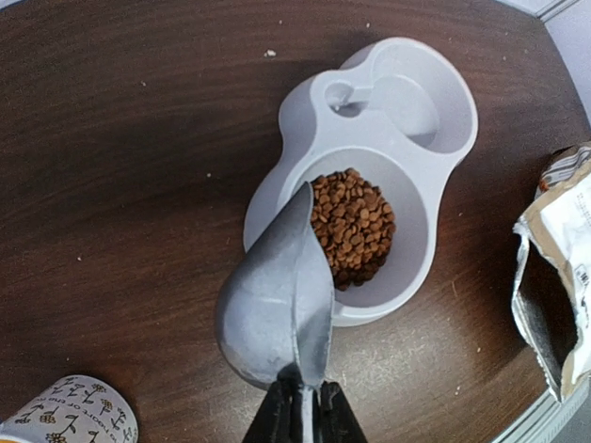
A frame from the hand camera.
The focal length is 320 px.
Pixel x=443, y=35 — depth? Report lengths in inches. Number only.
14.6
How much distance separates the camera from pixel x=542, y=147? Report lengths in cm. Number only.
40.2
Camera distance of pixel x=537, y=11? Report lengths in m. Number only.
0.522
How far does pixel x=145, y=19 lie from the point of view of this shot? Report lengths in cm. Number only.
25.9
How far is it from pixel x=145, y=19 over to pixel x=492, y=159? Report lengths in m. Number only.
0.442
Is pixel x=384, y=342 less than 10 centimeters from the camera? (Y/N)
N.
